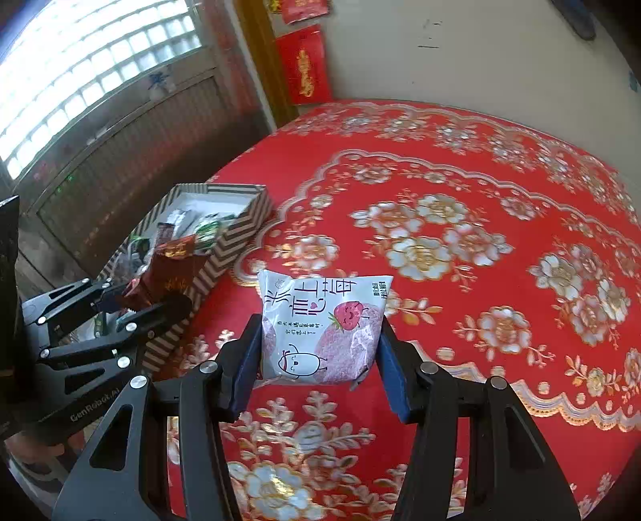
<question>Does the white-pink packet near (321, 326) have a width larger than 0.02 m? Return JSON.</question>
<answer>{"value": true}</answer>
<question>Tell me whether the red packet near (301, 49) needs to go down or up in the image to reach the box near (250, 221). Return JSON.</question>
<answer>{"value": "down"}</answer>
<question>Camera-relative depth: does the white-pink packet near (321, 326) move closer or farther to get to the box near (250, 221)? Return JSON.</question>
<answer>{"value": "farther"}</answer>
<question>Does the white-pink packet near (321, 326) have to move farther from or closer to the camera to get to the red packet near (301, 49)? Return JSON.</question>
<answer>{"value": "farther"}</answer>
